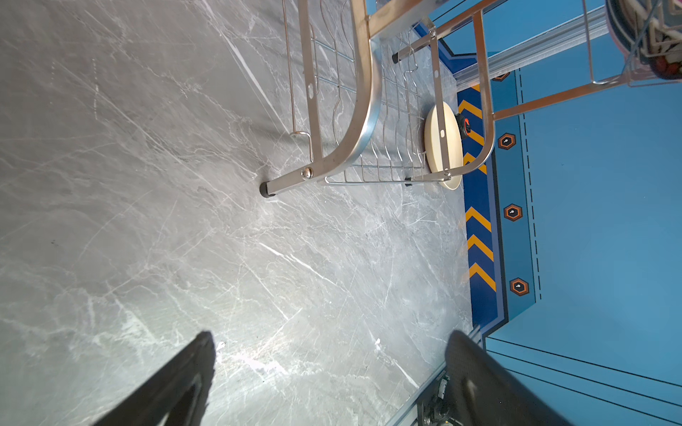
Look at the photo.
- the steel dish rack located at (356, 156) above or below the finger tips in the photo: Above.
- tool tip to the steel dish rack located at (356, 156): 0.111 m.
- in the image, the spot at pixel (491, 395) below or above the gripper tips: Below.
